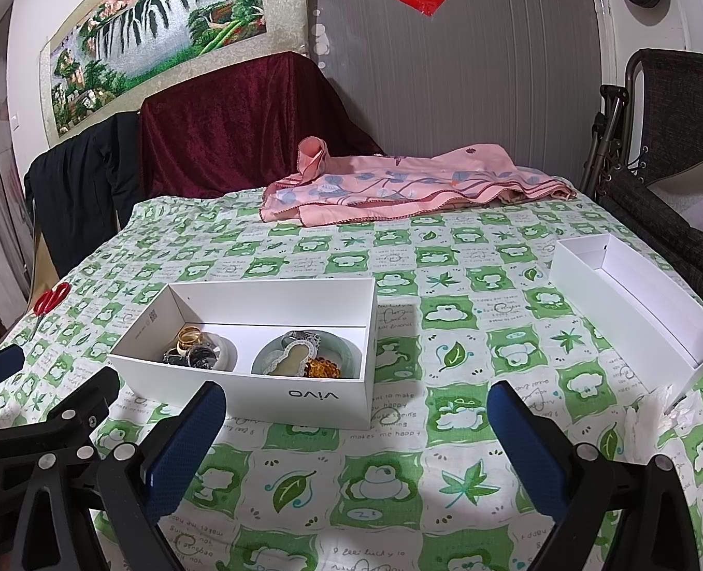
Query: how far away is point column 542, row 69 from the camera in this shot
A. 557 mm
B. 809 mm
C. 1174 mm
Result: A
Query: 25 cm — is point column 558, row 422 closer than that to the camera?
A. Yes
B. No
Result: A
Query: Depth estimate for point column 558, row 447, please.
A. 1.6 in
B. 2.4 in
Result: B
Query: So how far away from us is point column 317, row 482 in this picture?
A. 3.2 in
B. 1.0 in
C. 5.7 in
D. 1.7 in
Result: C
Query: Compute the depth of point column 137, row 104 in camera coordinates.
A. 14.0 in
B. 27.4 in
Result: B
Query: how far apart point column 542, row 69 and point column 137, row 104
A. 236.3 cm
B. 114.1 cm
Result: B
